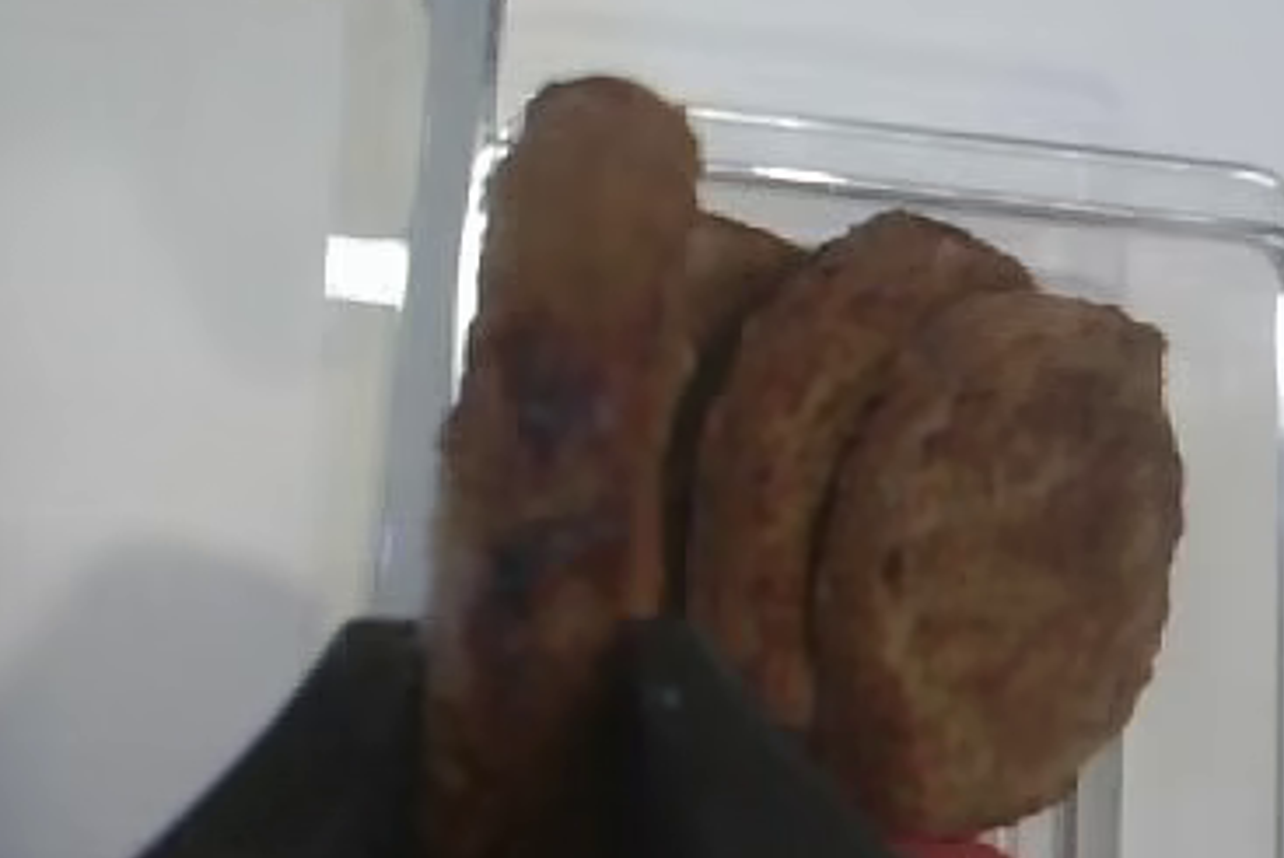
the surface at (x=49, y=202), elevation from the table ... 0.00 meters
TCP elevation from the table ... 0.17 meters
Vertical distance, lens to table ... 0.30 meters
